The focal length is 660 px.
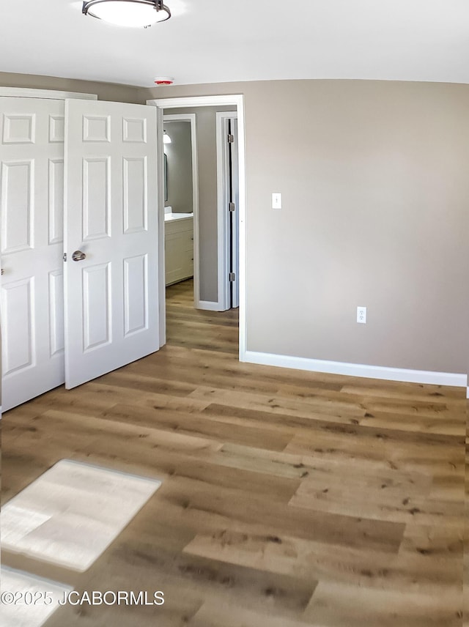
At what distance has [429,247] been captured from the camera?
4445 millimetres

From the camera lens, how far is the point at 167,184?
8.79 meters

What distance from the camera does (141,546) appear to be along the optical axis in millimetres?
2674

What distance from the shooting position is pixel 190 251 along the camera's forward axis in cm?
853

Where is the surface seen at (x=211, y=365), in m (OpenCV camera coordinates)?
(-0.18, 0.40, 5.00)

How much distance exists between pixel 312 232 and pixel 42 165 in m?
1.89

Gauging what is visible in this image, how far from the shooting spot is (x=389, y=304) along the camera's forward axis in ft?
15.1

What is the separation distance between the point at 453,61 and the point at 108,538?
2923 mm

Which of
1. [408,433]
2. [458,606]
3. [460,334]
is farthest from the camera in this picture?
[460,334]

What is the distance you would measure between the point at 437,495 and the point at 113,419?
1.92m

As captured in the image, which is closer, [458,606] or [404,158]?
[458,606]

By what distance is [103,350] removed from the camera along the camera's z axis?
15.5 feet

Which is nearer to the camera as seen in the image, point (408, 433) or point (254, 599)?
point (254, 599)

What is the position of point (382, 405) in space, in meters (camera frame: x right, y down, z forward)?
(0.94, 0.59, 4.22)

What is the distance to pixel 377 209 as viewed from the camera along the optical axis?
4.52 metres

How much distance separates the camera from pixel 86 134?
14.3 ft

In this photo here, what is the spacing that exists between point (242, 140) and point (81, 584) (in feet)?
10.9

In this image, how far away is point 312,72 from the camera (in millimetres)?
4238

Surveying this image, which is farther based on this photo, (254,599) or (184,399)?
(184,399)

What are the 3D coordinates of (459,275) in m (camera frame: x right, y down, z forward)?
(1.50, -0.26, 4.41)

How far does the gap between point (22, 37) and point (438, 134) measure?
2628mm

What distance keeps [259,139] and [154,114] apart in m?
0.83

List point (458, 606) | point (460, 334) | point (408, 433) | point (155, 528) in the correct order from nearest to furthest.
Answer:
point (458, 606), point (155, 528), point (408, 433), point (460, 334)
